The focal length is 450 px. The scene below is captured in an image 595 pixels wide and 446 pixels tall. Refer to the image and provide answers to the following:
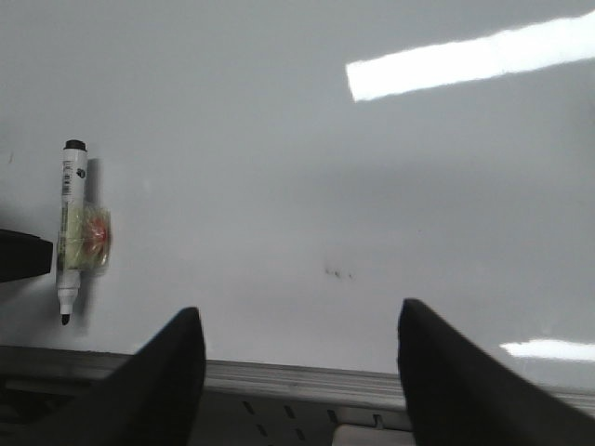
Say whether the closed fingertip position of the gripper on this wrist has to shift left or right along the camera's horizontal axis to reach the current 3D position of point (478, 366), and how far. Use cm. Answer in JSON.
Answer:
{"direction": "right", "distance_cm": 3.1}

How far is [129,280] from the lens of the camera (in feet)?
1.095

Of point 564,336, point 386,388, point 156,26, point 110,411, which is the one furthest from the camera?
point 156,26

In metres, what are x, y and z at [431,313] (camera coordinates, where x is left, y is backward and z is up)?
(-0.030, -0.104, -0.023)

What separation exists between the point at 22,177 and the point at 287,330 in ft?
0.847

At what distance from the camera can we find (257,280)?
30.1 centimetres

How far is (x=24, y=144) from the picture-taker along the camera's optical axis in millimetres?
380

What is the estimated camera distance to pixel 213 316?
1.011 feet

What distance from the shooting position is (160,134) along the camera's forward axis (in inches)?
13.40

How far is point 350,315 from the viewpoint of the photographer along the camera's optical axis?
0.279 meters

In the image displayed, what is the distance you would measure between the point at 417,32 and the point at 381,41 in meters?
0.023

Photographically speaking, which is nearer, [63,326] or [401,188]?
[401,188]

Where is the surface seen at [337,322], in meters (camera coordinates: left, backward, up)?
(-0.022, -0.281, -0.068)

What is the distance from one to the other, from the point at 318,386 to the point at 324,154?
0.145m

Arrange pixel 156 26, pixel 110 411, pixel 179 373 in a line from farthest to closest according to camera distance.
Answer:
1. pixel 156 26
2. pixel 179 373
3. pixel 110 411

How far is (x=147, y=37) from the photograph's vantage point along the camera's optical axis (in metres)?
0.354

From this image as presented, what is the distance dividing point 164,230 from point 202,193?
0.040 meters

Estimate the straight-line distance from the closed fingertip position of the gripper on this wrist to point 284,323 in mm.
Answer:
179

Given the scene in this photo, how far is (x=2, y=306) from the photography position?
368 mm

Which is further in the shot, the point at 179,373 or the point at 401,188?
the point at 401,188

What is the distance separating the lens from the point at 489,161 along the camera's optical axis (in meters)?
0.267

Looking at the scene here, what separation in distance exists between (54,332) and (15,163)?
5.67 inches

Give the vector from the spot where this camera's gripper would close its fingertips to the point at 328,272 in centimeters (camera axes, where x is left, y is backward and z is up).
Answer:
(-1.6, -17.0, -0.6)

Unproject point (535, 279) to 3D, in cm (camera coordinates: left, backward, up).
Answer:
(-12.8, -25.2, -3.6)

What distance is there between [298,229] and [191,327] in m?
0.197

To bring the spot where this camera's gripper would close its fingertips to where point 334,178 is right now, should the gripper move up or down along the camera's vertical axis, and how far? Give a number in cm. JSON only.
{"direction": "up", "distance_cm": 5.4}

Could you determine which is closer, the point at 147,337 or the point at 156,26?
the point at 147,337
